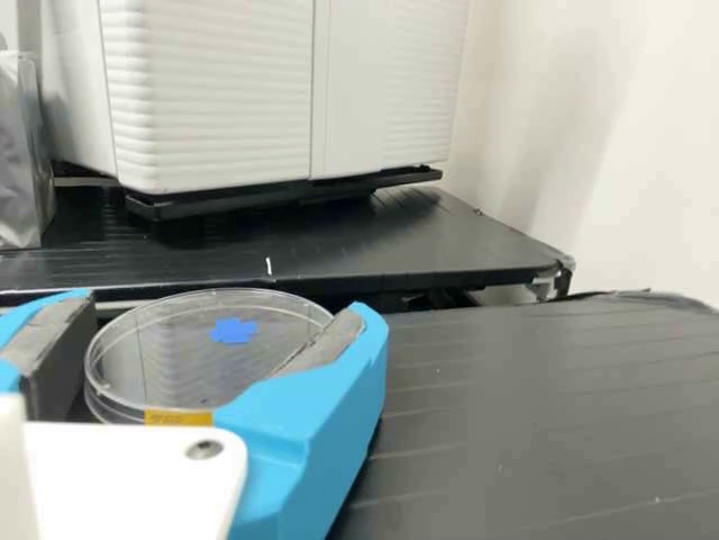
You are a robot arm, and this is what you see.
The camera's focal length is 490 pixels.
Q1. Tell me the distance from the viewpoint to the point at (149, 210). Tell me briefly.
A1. Roughly 31.4 centimeters.

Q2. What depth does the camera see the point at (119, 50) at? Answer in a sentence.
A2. It's 28.1 centimeters away.

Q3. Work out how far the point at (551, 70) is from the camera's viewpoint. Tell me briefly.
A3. Maybe 42.6 centimeters.

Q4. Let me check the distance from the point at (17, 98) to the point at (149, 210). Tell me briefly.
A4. Roughly 9.3 centimeters in a straight line.

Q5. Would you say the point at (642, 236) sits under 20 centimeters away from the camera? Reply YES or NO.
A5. NO.

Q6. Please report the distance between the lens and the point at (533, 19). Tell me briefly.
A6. Around 44.0 centimeters.

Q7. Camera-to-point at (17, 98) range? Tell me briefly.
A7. 28.5 centimeters.

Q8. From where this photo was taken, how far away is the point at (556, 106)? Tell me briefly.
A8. 42.5 centimeters or so.

